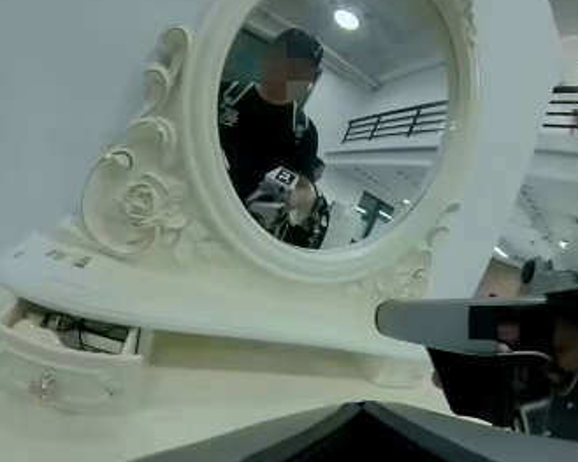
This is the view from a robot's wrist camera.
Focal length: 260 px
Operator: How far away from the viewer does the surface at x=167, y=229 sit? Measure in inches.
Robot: 15.1 in
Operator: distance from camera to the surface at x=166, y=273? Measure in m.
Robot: 0.390 m
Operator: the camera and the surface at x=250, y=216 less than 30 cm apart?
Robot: no
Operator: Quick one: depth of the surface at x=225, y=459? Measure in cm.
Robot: 5.9 cm
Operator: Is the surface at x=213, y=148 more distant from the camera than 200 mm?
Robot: yes
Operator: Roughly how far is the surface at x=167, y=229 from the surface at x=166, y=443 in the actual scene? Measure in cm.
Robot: 27.2 cm
